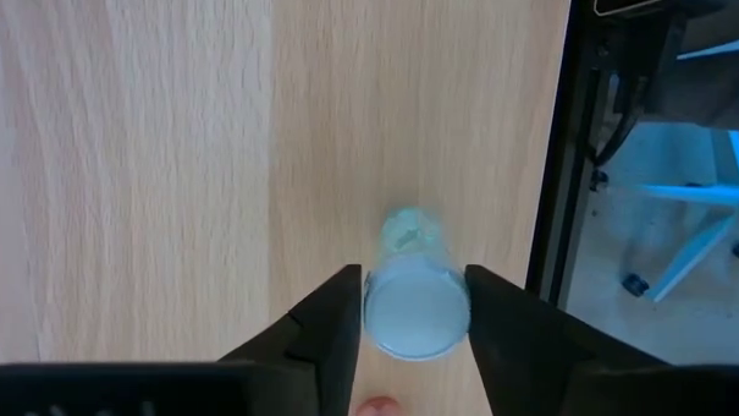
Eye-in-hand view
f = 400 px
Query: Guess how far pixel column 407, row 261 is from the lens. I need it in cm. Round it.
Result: 10 cm.
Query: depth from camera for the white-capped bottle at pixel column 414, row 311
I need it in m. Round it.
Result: 0.10 m.
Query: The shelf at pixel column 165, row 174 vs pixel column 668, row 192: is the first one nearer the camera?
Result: Yes.
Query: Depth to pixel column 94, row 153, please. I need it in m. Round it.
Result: 0.14 m.
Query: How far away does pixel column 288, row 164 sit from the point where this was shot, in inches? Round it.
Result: 6 in.
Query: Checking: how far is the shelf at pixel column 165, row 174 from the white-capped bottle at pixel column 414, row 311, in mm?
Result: 107 mm.
